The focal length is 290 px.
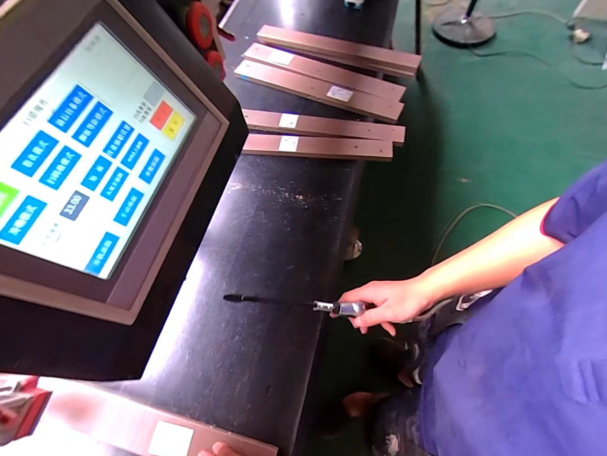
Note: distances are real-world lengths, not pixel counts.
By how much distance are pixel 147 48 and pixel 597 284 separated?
377 millimetres

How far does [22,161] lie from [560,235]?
0.511m

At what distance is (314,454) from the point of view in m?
1.085

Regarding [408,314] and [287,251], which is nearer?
[408,314]

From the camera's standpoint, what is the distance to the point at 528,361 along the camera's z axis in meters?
0.252

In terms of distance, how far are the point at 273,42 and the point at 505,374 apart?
1081 millimetres

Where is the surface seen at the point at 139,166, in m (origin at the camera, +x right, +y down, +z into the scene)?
(-0.125, -0.046, 0.219)

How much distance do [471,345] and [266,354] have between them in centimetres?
32.2

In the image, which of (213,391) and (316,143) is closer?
(213,391)

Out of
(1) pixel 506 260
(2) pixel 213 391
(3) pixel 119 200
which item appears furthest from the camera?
(2) pixel 213 391

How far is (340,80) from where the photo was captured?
33.03 inches

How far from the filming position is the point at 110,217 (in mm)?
204

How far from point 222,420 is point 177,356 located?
13.9 centimetres

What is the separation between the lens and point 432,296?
41.4 cm

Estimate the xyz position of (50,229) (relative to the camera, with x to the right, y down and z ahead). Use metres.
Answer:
(-0.154, 0.001, 0.176)

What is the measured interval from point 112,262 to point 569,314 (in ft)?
1.121

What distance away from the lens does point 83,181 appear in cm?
19.1

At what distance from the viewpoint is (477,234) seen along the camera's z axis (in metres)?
1.651

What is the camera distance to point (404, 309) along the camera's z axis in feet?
1.361

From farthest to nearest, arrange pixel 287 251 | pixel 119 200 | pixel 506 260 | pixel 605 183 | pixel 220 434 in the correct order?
1. pixel 287 251
2. pixel 220 434
3. pixel 506 260
4. pixel 605 183
5. pixel 119 200

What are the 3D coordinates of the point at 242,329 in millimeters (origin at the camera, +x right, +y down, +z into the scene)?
(-115, 192, 544)

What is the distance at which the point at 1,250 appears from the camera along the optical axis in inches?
6.15

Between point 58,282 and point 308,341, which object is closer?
point 58,282
